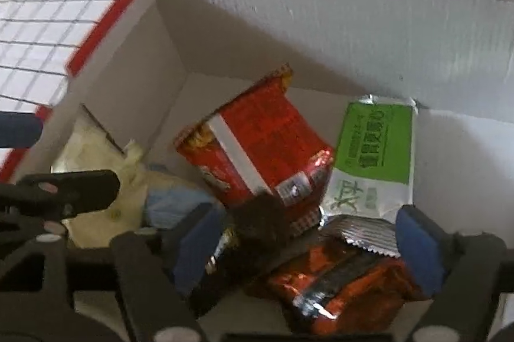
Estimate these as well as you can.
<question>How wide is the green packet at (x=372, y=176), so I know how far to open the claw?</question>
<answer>46 millimeters, roughly.</answer>
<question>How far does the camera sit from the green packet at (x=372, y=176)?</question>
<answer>It's roughly 233 millimeters from the lens.</answer>
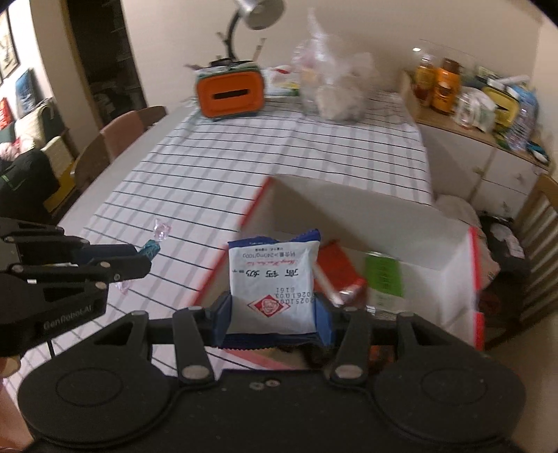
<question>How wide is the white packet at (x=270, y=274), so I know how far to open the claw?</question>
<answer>45 millimeters, roughly.</answer>
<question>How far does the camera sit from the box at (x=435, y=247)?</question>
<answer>It's roughly 307 millimeters from the lens.</answer>
